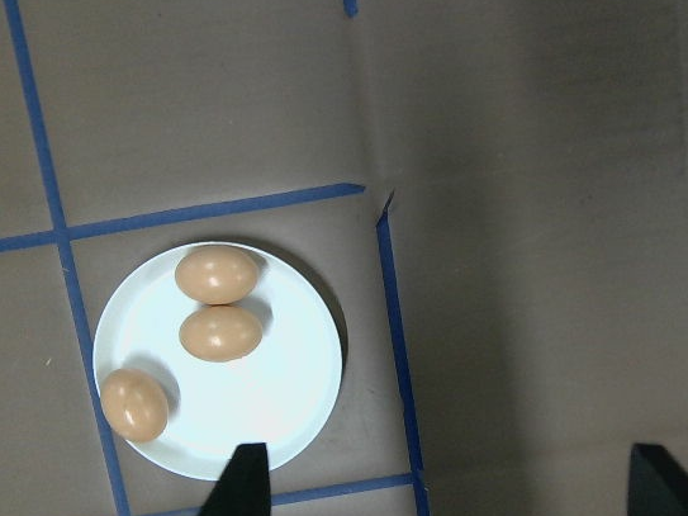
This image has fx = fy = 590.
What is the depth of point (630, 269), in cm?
45.0
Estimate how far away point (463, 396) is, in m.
0.46
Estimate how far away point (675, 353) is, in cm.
46.0
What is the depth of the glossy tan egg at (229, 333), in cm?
40.8
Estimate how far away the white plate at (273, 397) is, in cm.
44.1
